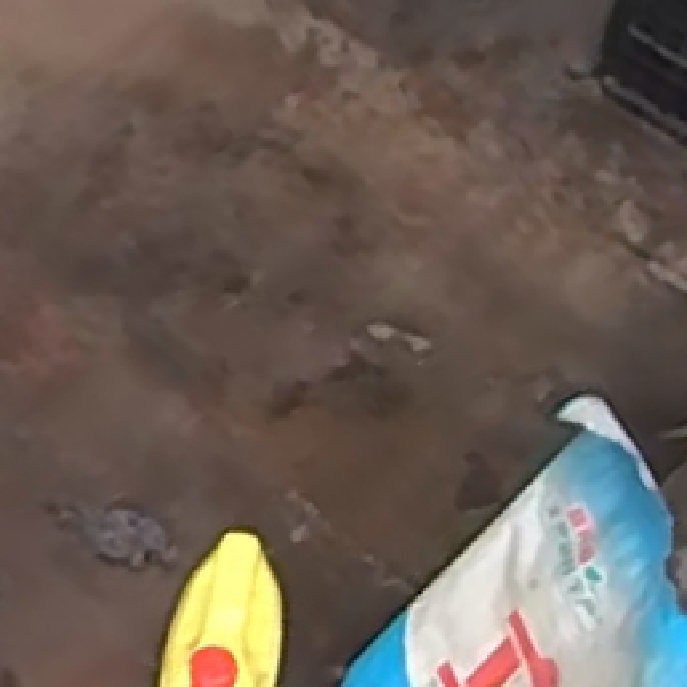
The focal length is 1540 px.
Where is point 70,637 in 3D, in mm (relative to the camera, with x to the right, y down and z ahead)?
(-210, 227, 1167)

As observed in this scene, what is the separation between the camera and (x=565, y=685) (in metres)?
0.899

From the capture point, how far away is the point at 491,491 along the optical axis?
1.314m

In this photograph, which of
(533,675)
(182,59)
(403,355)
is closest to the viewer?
(533,675)

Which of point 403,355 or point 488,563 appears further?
point 403,355

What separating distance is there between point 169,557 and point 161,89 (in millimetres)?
609

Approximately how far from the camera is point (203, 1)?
169.8cm

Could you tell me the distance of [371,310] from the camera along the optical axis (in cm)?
147.1

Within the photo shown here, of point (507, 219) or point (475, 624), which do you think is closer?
point (475, 624)

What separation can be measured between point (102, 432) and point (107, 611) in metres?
0.182

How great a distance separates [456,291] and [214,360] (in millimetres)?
248

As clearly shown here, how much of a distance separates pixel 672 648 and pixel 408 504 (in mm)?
478

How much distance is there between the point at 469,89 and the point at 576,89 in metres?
0.100

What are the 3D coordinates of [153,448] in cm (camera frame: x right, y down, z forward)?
(-16.2, 8.9, 130.5)

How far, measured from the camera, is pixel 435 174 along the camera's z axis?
155.3 cm

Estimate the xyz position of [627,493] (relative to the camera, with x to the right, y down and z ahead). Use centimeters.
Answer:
(16.2, 8.7, 89.9)

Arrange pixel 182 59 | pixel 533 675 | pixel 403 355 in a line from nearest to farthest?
pixel 533 675, pixel 403 355, pixel 182 59

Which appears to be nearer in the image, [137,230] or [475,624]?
[475,624]

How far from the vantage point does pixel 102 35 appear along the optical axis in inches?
66.26

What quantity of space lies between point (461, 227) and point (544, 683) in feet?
2.213

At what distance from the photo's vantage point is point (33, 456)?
1.271m

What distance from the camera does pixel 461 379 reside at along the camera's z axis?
1.401m

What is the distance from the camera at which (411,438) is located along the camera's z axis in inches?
53.09
